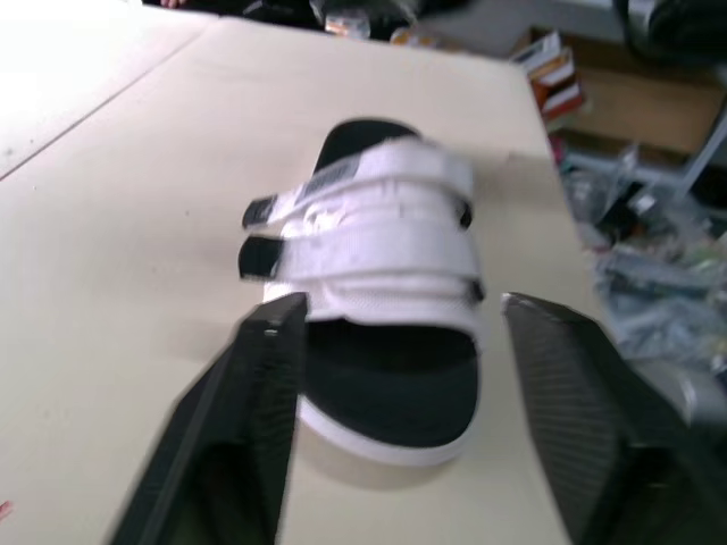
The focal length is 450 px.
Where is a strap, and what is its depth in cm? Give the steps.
Location: (394, 246)
Endpoints: (246, 242), (478, 262)
Apparent size = √((478 - 246)² + (262 - 242)²) = 233 px
True size ≈ 9.1 cm
Depth = focal length × true size / apparent size = 450 × 9.1 / 233 = 17.6 cm
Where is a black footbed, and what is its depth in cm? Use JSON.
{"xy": [400, 385], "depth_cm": 16.9}
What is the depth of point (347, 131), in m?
0.29
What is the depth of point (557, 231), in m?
0.29
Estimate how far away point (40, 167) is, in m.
0.27
